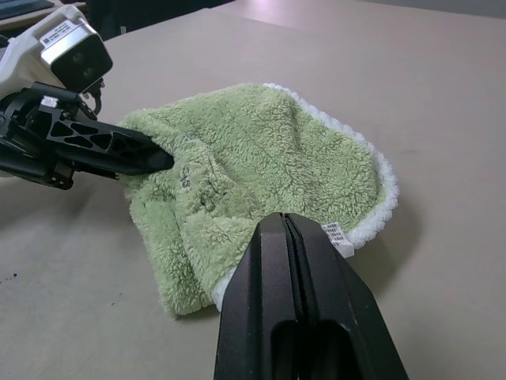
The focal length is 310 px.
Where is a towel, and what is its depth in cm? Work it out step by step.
Pixel: (257, 153)
Edges: (135, 224), (370, 143)
Apparent size = sqrt((370 - 135)^2 + (224 - 143)^2) = 249 px
Actual size: about 13.7 cm
Depth = focal length * actual size / apparent size = 310 * 13.7 / 249 = 17.1 cm
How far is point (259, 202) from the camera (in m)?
0.157
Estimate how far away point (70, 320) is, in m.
0.164
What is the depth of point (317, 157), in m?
0.173
